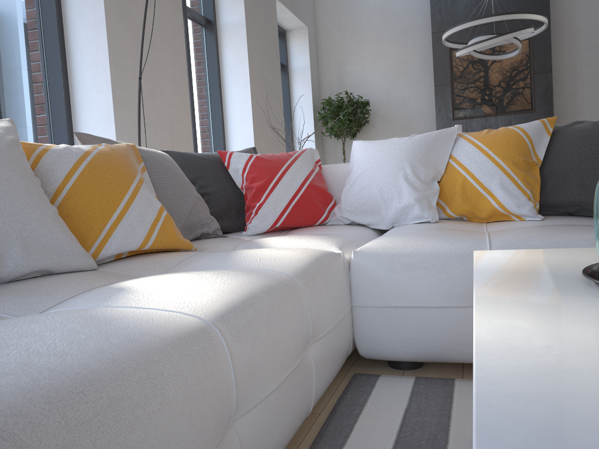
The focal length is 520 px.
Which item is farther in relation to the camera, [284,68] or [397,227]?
[284,68]

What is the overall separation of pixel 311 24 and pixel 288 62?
692 millimetres

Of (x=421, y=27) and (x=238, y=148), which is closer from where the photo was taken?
(x=238, y=148)

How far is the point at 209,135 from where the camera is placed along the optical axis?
5.60 m

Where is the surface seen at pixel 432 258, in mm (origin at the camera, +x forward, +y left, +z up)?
(1543, -396, -100)

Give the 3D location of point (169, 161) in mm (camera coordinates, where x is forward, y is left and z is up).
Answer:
(2032, 510, 246)

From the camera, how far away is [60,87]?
346 centimetres

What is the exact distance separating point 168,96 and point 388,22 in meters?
4.79

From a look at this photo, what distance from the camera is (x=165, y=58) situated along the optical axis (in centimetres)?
402

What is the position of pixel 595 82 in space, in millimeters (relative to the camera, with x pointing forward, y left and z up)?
(6918, -3951, 1892)

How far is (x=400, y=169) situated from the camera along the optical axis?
2172 mm

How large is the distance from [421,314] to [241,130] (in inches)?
173

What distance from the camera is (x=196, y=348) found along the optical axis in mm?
759

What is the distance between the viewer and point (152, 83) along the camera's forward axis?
3844 mm

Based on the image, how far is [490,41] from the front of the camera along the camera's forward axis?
4942 millimetres

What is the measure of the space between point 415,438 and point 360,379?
0.41m

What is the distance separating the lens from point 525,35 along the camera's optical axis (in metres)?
5.33

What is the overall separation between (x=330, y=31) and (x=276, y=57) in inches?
79.6

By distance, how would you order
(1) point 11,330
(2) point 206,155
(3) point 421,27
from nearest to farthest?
(1) point 11,330 → (2) point 206,155 → (3) point 421,27

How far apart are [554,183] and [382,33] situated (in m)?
6.35

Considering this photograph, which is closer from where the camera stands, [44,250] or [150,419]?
[150,419]

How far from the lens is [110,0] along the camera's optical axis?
3429mm

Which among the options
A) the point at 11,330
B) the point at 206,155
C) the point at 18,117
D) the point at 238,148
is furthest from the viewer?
the point at 238,148
